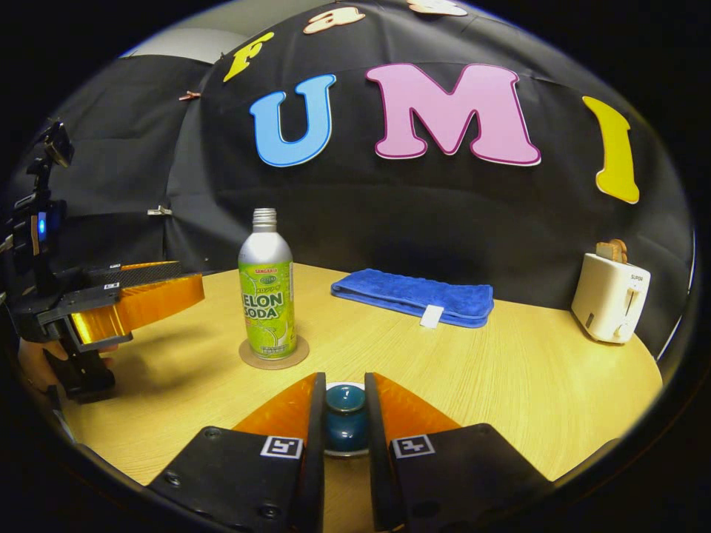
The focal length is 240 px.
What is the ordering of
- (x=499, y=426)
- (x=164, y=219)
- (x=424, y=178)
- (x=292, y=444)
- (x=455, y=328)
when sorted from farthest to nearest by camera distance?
(x=164, y=219), (x=424, y=178), (x=455, y=328), (x=499, y=426), (x=292, y=444)

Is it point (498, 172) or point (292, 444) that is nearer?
point (292, 444)

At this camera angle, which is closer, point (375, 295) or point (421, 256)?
point (375, 295)

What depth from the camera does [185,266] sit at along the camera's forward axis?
0.922 metres

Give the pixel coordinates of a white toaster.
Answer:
(609, 296)

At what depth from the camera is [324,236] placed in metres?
0.700

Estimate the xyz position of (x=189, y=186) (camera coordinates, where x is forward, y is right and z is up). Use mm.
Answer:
(867, -780, 441)

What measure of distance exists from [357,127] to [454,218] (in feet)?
1.162

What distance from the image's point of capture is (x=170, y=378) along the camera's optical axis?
0.640 ft

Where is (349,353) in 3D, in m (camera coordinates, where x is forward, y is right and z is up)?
(0.308, -0.008, -0.136)

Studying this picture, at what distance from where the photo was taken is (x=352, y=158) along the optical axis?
0.555 m

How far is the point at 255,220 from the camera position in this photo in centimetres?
24.6

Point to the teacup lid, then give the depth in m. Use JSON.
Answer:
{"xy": [345, 418], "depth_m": 0.095}

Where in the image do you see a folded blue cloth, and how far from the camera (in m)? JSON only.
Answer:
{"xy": [417, 296], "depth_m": 0.489}

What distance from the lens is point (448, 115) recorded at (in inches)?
15.47

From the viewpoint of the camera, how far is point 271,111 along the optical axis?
1.991 ft

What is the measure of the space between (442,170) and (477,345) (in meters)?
0.406

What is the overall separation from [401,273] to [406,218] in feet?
0.557

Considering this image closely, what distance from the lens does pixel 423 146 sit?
45.8cm

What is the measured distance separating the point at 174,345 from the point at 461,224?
618 mm
